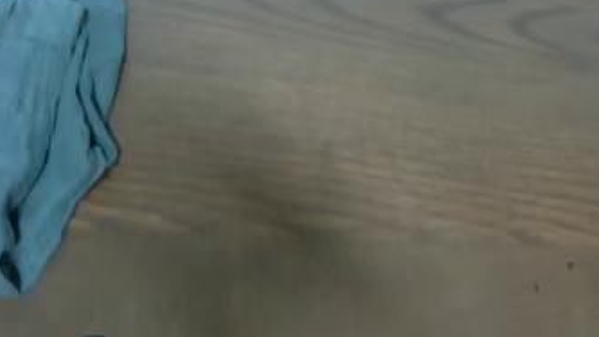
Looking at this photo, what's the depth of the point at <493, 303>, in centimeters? 41.8 centimeters
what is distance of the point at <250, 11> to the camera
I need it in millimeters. 543 millimeters
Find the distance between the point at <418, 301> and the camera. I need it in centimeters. 41.3 centimeters
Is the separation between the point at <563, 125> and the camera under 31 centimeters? No
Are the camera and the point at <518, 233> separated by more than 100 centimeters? No
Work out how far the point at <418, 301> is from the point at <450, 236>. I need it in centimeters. 6.1 centimeters
